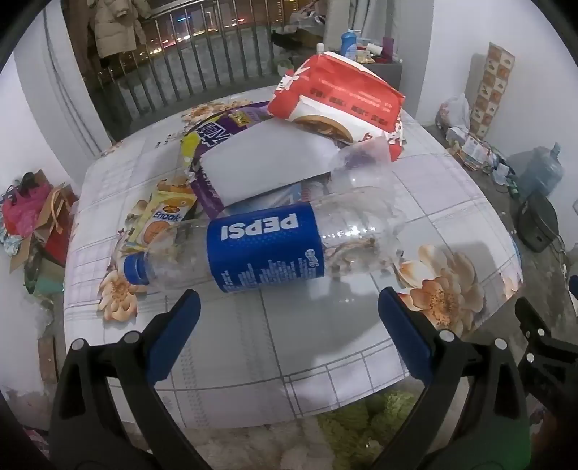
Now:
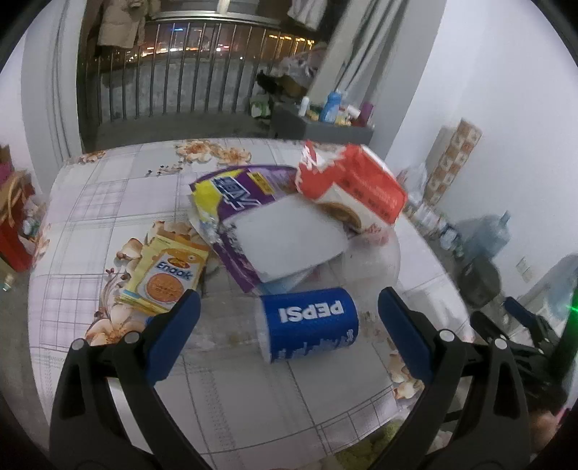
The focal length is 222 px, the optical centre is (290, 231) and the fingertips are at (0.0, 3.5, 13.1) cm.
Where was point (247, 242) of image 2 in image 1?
[213, 172]
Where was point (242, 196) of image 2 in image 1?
[218, 134]
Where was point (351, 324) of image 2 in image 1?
[309, 242]
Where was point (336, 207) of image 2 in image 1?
[313, 120]
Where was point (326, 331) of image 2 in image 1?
[275, 250]
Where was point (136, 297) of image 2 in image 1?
[134, 245]
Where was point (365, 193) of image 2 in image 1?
[345, 100]
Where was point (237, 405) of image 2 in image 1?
[203, 343]
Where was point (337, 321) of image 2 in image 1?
[289, 238]
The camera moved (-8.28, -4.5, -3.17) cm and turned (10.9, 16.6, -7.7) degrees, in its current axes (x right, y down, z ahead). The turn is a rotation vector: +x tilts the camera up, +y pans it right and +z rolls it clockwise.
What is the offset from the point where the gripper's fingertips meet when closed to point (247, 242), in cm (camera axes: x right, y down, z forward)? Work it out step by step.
Match in image 1: (213, 172)
Lens distortion: small
Corrected for the turn = (213, 172) rotated by (-10.9, -16.6, 7.7) degrees = (143, 195)
Disparity in x = 143 − 247 = -104 px
Pixels from centre = 143 − 290 = -147 px
Depth = (focal length × move right − pixels from centre × move ahead) / disparity = (222 × (-8.28) − (-147) × (-3.17)) / (-104) = (-1838.16 − 465.99) / (-104) = -2304.15 / (-104) = 22.2 cm
Right of the camera = (x − centre x) × depth / focal length = (247 − 290) × 22.2 / 222 = -4.3 cm
Down from the camera = (y − centre y) × depth / focal length = (242 − 231) × 22.2 / 222 = 1.1 cm
Offset = (right, down, depth) − fingertips = (-4.3, 1.1, 22.2) − (0.0, 3.5, 13.1) = (-4.3, -2.4, 9.1) cm
Would the fingertips close on that exact spot? no
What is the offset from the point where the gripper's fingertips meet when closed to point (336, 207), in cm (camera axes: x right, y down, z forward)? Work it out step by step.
Match in image 1: (313, 120)
Lens distortion: small
Corrected for the turn = (313, 120) rotated by (-10.9, -16.6, 7.7) degrees = (260, 168)
Disparity in x = 260 − 336 = -76 px
Pixels from centre = 260 − 290 = -30 px
Depth = (focal length × move right − pixels from centre × move ahead) / disparity = (222 × (-8.28) − (-30) × (-3.17)) / (-76) = (-1838.16 − 95.1) / (-76) = -1933.26 / (-76) = 25.4 cm
Right of the camera = (x − centre x) × depth / focal length = (336 − 290) × 25.4 / 222 = 5.3 cm
Down from the camera = (y − centre y) × depth / focal length = (207 − 231) × 25.4 / 222 = -2.7 cm
Offset = (right, down, depth) − fingertips = (5.3, -2.7, 25.4) − (0.0, 3.5, 13.1) = (5.3, -6.2, 12.3) cm
Would the fingertips close on that exact spot? no
